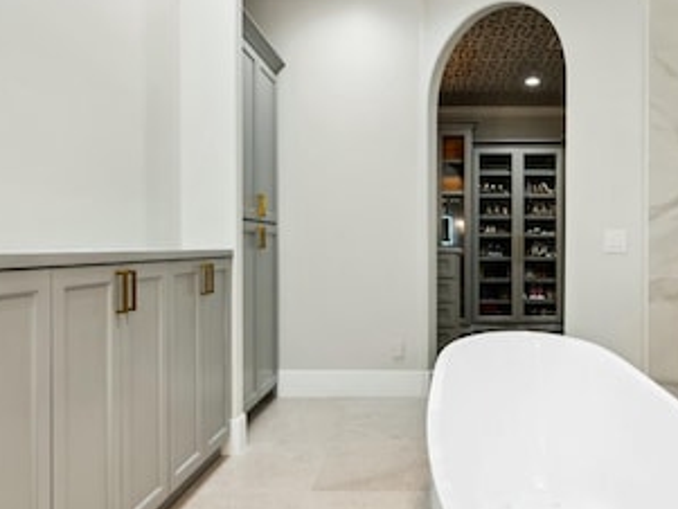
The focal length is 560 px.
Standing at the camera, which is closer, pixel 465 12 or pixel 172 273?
pixel 172 273

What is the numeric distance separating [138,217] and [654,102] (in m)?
2.25

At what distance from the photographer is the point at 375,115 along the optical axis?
3.53 metres

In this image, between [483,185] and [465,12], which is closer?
[465,12]

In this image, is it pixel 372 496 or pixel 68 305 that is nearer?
pixel 68 305

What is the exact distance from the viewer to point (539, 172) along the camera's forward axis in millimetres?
5821

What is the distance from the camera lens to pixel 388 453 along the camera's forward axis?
8.44 feet

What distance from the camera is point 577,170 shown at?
8.59 ft

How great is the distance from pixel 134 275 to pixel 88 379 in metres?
0.34

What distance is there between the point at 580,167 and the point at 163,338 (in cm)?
202

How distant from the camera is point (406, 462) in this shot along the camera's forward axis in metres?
2.44

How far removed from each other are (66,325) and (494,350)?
1.52 meters

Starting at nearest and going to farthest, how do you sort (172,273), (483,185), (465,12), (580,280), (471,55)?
(172,273), (580,280), (465,12), (471,55), (483,185)

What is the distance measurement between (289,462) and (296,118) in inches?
82.5

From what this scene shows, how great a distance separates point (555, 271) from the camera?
5.74 metres

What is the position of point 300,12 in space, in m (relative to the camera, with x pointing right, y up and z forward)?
(-0.21, 1.55, 3.61)

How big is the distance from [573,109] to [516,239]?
10.9ft

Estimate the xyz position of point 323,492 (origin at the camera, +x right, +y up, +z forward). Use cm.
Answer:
(-4, -92, 220)

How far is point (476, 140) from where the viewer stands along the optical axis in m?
5.91

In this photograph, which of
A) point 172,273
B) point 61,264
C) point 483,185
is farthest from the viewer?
point 483,185

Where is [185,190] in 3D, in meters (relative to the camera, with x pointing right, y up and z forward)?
(-0.68, 0.30, 2.73)

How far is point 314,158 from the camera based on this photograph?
11.8ft

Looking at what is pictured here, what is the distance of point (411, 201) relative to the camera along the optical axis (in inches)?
138
